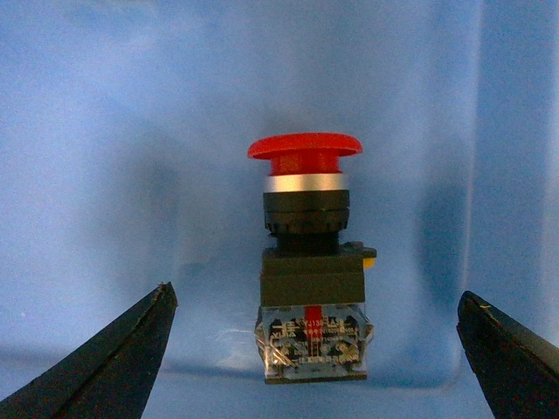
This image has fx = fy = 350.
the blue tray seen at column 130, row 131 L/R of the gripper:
Left.
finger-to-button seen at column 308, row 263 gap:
0.008 meters.
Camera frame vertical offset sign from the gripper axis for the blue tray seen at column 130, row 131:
Up.
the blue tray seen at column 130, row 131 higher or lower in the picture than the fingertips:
Higher.
